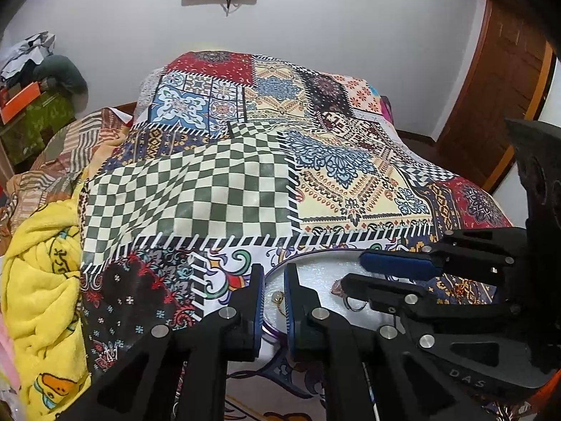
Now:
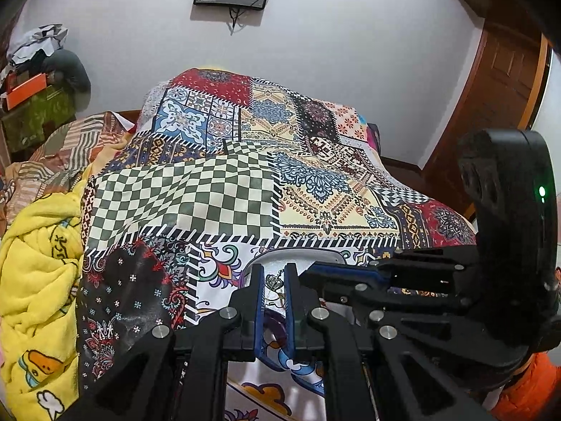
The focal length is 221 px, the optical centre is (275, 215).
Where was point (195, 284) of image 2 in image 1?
[202, 303]
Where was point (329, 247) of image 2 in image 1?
[358, 241]
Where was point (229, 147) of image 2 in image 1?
[234, 130]
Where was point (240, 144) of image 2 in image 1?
[246, 125]
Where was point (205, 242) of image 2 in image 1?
[211, 249]
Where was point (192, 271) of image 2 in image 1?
[197, 286]
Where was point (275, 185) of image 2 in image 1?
[290, 171]
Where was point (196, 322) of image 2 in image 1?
hidden
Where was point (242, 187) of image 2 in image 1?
[250, 176]
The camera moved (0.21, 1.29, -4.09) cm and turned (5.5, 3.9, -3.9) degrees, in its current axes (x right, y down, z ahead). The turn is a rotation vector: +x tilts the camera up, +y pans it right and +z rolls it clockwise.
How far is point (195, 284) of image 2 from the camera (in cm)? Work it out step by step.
Same point in image 1: (202, 303)
Lens distortion: too large to triangulate
Depth by eye ≈ 17.4 cm
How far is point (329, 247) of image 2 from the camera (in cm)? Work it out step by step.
Same point in image 1: (358, 241)
Lens distortion: small
Corrected for the turn = (358, 241) rotated by (-5.5, -3.9, 3.9) degrees = (340, 267)
Shift in y = 267 − 247 = 20 px
Pixels from centre = 267 − 215 = 52 px
Depth = (focal length × move down − pixels from centre × move ahead) ÷ shift = (221 × 1.29 − 52 × (-4.09)) ÷ 20 = (285.09 − (-212.68)) ÷ 20 = 497.77 ÷ 20 = 24.9 cm
